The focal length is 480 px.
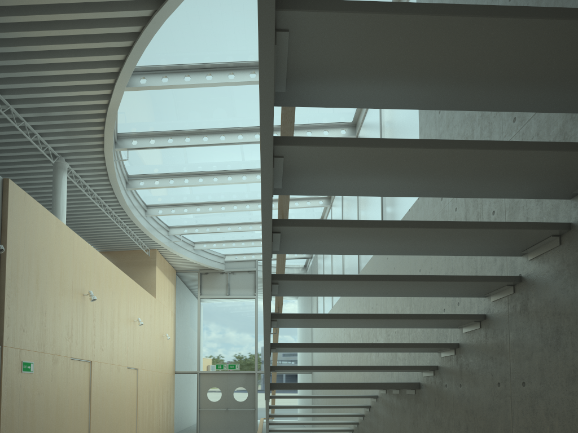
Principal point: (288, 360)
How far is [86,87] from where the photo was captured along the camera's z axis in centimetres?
608

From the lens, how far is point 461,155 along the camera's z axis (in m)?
1.98

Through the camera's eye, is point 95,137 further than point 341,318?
Yes

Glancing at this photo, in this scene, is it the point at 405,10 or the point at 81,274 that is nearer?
the point at 405,10

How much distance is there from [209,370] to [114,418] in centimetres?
670

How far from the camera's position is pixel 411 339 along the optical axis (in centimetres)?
512

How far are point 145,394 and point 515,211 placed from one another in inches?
431

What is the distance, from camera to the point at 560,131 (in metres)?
2.52

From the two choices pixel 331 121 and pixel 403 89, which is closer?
pixel 403 89

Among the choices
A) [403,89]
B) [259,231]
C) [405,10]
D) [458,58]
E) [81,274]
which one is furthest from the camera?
[259,231]

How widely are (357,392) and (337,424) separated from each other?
65cm

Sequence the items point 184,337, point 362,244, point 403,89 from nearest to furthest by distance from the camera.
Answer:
point 403,89
point 362,244
point 184,337

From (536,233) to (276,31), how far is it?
5.54ft

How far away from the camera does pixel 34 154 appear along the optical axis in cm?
773

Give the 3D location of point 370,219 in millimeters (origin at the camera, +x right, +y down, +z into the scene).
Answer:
(1243, -2149, 7309)

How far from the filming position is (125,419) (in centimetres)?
1065

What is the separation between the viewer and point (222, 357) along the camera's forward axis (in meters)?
16.5

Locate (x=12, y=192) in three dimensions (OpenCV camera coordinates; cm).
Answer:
(-343, -208, 596)

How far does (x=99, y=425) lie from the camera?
9045 millimetres

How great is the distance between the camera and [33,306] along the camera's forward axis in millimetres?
6475

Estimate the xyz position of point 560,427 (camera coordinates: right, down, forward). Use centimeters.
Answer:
(142, 36, 252)

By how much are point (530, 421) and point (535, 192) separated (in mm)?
1279

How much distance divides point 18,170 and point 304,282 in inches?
298
